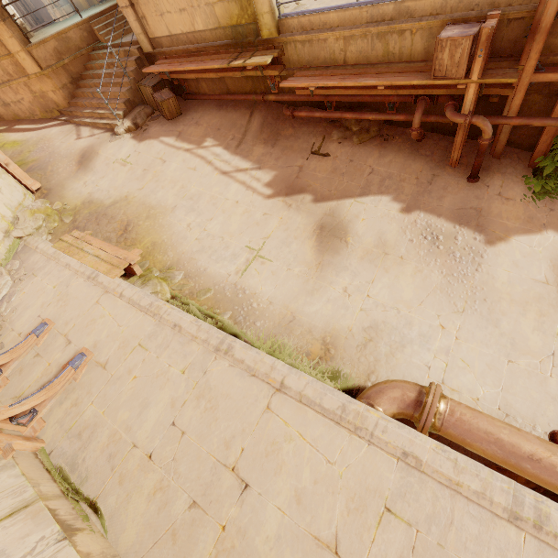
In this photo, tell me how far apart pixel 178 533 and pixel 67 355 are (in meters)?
3.54

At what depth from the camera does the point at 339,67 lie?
664cm

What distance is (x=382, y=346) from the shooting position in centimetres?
527

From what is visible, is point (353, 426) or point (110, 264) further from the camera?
point (110, 264)

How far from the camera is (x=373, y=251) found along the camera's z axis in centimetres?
622

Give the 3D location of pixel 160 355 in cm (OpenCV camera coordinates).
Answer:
(-189, 121, 473)

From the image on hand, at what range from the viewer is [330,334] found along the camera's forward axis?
17.9 feet

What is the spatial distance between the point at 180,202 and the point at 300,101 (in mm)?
4276

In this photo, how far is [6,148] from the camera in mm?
10641

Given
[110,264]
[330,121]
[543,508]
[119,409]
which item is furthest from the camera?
[330,121]

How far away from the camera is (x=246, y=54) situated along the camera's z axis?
7.39m

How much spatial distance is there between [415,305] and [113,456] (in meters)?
5.42

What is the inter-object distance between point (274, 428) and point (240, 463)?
553 millimetres

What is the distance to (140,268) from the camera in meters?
6.54

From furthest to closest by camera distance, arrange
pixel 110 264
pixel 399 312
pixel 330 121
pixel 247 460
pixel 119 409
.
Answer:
pixel 330 121 > pixel 110 264 > pixel 399 312 > pixel 119 409 > pixel 247 460

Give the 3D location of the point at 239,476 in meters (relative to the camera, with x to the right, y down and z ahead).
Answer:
(-0.46, 2.33, 3.50)

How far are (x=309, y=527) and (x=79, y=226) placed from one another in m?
8.38

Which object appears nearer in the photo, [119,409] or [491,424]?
[491,424]

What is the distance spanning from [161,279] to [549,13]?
808cm

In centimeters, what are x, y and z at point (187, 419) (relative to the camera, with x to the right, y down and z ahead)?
(-125, 191, 404)

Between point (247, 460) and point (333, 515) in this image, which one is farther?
point (247, 460)

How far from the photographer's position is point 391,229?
6.36 m

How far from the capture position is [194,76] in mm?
8628
